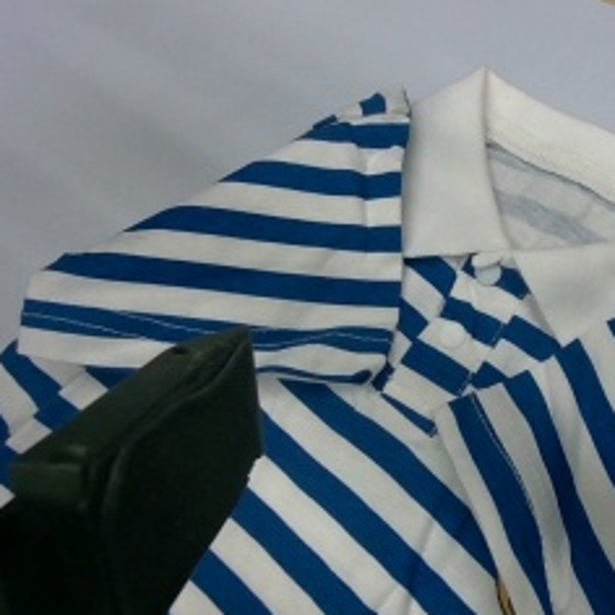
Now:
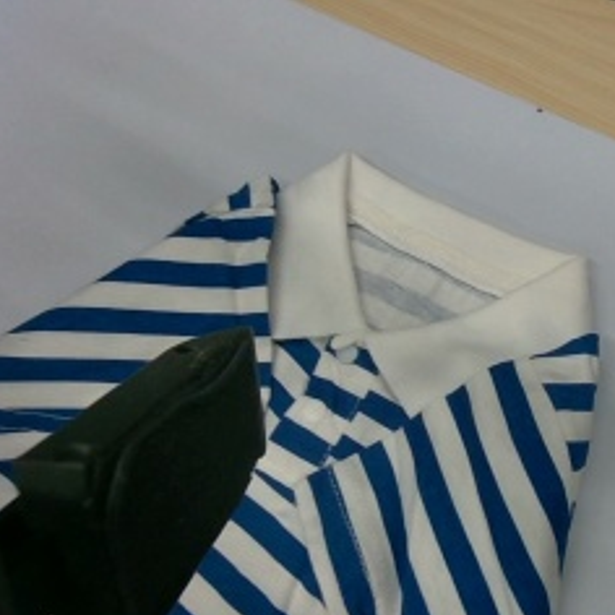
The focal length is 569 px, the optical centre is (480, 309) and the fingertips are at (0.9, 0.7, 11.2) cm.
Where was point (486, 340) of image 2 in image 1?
out of view
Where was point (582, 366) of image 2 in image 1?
out of view
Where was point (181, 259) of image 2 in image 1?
[309, 163]
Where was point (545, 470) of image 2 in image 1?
out of view
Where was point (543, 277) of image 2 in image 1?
out of view
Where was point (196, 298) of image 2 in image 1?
[323, 206]
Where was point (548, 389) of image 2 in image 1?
out of view
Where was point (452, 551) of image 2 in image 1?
out of view
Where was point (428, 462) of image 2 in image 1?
[592, 392]
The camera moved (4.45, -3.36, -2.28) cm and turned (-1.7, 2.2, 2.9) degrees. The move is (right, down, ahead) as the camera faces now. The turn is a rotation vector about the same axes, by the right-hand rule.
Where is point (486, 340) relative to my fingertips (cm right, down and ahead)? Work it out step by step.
Same point in image 1: out of view, so can't triangulate
Depth by eye ≈ 20.8 cm
Right of the camera = (x - centre x) · depth / focal length = (486 - 480) · 20.8 / 569 = 0.2 cm
Down from the camera = (y - centre y) · depth / focal length = (340 - 309) · 20.8 / 569 = 1.1 cm
From the fingertips = (right, down, depth) - fingertips = (0.2, 1.1, 20.8) - (0.9, 0.7, 11.2) = (-0.7, 0.4, 9.6) cm
Would the fingertips close on that exact spot? no
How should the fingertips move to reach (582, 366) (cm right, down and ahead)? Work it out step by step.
Same point in image 1: out of view, so can't triangulate
Depth by eye ≈ 18.6 cm
Right of the camera = (x - centre x) · depth / focal length = (582 - 480) · 18.6 / 569 = 3.3 cm
Down from the camera = (y - centre y) · depth / focal length = (366 - 309) · 18.6 / 569 = 1.9 cm
From the fingertips = (right, down, depth) - fingertips = (3.3, 1.9, 18.6) - (0.9, 0.7, 11.2) = (2.4, 1.2, 7.4) cm
Would the fingertips close on that exact spot? no
